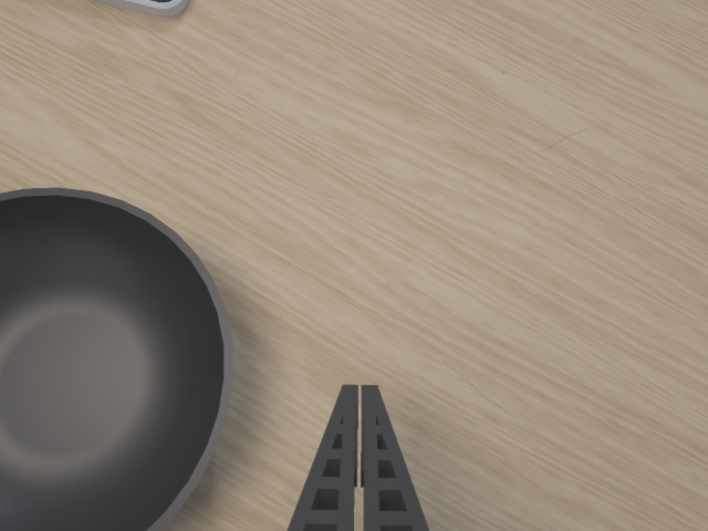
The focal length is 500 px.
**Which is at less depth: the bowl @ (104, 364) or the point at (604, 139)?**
The bowl @ (104, 364).

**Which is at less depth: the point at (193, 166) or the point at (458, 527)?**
The point at (458, 527).

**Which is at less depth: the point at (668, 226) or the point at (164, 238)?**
The point at (164, 238).

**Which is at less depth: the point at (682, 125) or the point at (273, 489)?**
The point at (273, 489).

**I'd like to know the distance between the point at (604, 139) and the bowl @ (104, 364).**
Approximately 252 mm.

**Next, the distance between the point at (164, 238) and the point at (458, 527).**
Approximately 157 mm.

